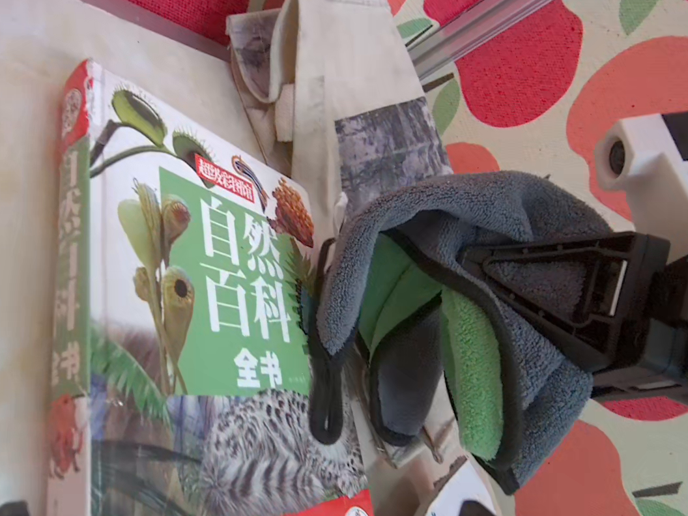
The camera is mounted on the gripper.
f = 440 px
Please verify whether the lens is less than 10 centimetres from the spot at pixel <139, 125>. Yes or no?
no
